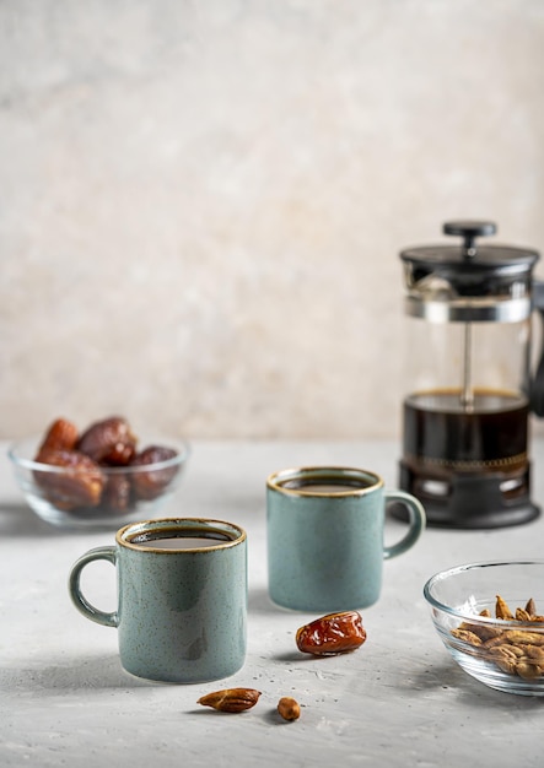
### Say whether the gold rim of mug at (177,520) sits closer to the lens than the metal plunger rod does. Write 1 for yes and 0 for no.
1

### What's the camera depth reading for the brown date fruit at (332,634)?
Roughly 1.15 m.

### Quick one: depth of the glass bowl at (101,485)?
Roughly 1.39 m.

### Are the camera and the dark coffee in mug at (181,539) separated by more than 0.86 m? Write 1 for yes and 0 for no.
1

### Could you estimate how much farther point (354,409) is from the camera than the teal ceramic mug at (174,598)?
Roughly 0.69 m.

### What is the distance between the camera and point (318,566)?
Roughly 1.22 m.

